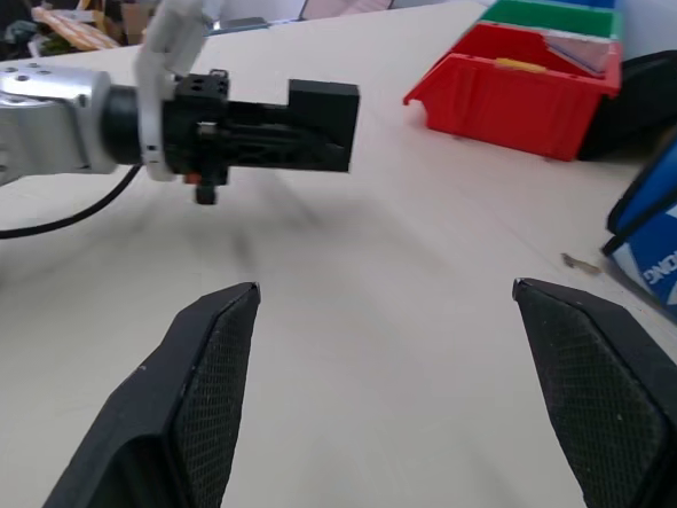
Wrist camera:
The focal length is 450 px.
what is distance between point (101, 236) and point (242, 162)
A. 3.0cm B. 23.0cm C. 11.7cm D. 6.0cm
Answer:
C. 11.7cm
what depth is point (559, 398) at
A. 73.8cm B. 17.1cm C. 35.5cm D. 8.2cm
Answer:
D. 8.2cm
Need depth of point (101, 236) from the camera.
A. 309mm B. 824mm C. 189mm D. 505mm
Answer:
A. 309mm
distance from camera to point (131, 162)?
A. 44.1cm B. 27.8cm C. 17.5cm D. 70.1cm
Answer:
B. 27.8cm
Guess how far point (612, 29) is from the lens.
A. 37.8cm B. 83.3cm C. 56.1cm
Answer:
C. 56.1cm
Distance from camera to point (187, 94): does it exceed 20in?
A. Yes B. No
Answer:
B. No
